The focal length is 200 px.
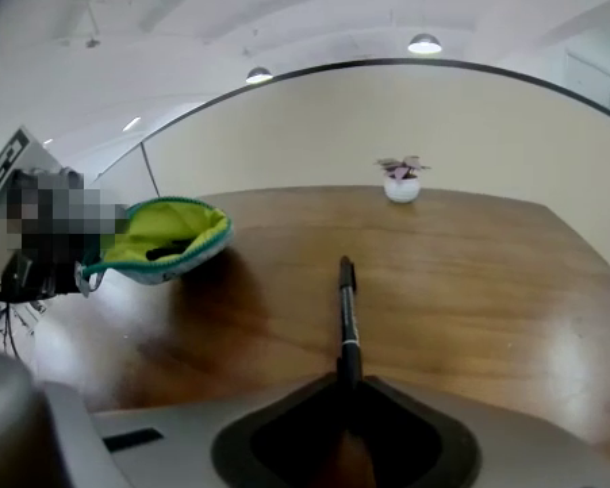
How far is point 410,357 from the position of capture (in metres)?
0.10

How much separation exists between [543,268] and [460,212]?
16.0 centimetres

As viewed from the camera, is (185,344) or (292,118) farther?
(292,118)

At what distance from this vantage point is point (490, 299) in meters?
0.12

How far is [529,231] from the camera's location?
0.623 ft

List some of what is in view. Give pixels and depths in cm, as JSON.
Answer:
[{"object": "pen", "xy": [346, 312], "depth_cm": 13.5}]

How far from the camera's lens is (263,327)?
15.2 centimetres

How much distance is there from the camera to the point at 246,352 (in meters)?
0.14

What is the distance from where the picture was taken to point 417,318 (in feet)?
0.41

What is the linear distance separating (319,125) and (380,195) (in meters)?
0.21

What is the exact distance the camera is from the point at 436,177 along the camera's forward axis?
0.37 metres

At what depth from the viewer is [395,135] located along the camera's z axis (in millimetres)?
373

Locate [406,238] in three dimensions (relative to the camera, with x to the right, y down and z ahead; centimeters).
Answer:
(12.1, -0.9, 22.6)

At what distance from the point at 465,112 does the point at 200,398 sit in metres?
0.54

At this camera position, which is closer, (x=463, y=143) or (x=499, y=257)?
(x=499, y=257)

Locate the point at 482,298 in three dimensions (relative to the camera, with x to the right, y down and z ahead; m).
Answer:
(0.145, 0.042, 0.123)

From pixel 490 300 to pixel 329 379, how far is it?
14.5 cm

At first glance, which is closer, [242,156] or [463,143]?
[463,143]
